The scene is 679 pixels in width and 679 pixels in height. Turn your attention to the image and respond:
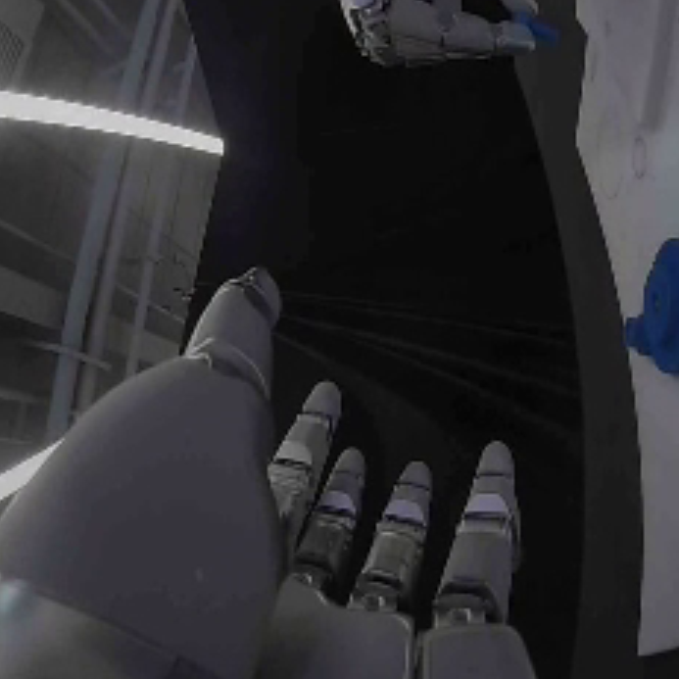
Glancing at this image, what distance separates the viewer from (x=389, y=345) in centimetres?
114.9

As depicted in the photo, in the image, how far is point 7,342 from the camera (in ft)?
5.607

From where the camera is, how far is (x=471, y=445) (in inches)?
35.97

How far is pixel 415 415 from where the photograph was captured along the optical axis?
98.9cm

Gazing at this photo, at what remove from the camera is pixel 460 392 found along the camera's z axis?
1.008 meters
